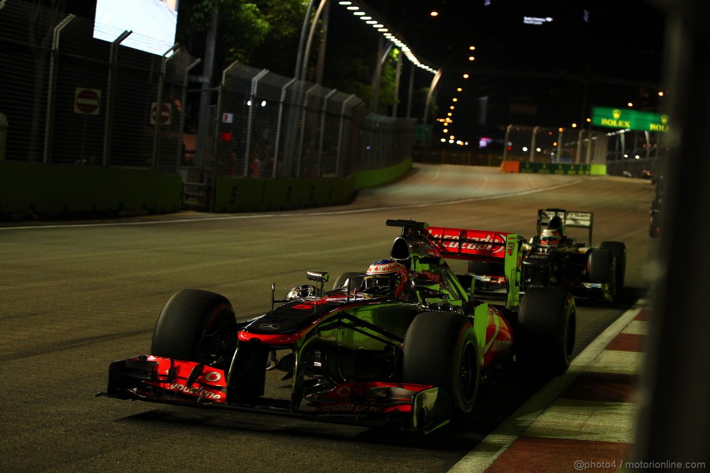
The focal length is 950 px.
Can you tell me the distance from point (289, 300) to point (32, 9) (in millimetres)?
14168

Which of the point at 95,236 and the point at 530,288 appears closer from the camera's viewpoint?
the point at 530,288

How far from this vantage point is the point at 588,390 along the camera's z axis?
7047mm

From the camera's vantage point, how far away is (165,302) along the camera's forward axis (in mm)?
9648

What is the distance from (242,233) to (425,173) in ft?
125

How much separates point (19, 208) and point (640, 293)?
11.4 meters

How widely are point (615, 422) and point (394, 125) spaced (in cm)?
4442

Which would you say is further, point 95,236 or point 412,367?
point 95,236

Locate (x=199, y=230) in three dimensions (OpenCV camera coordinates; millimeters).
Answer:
(-3098, -122, 18891)

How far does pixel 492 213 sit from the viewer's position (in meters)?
31.2

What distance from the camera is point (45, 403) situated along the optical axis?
5.52 metres

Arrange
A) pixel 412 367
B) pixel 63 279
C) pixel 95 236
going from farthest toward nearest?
pixel 95 236 > pixel 63 279 > pixel 412 367

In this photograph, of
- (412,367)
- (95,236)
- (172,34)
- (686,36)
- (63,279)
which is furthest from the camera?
(172,34)

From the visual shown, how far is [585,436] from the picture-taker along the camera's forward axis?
5.59 meters

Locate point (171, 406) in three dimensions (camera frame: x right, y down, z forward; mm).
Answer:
(-1124, 1041, 5797)

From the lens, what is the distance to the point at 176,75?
23641 mm

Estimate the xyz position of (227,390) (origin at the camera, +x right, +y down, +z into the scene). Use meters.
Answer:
(-0.68, 0.82, 5.05)

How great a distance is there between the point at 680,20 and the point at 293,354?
159 inches

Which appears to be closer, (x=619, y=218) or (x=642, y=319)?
(x=642, y=319)

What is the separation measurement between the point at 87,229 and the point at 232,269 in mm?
5700

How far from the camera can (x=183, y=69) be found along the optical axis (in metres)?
23.9

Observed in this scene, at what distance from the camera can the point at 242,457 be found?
475cm

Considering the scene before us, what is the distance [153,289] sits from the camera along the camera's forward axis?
1064 centimetres
